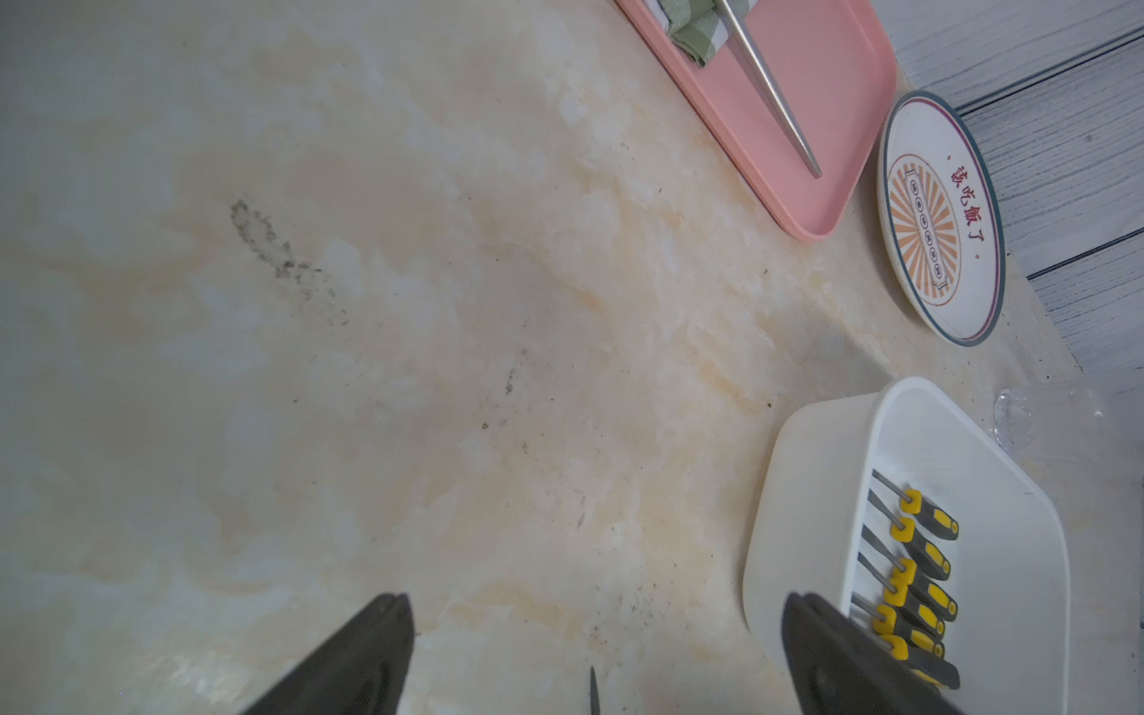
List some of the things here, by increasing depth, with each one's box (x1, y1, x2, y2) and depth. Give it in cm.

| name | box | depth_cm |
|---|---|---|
| silver metal utensil | [714, 0, 822, 178] | 25.4 |
| yellow black screwdriver | [871, 634, 960, 689] | 25.4 |
| yellow black screwdriver | [851, 593, 944, 657] | 26.2 |
| yellow black screwdriver | [857, 552, 946, 640] | 26.9 |
| white plastic bin | [743, 378, 1070, 715] | 27.0 |
| yellow black screwdriver | [862, 525, 958, 621] | 27.4 |
| yellow black screwdriver | [868, 490, 952, 580] | 27.8 |
| yellow black screwdriver | [873, 470, 959, 540] | 28.7 |
| pink tray | [616, 0, 897, 241] | 29.9 |
| white plate | [878, 91, 1005, 346] | 34.8 |

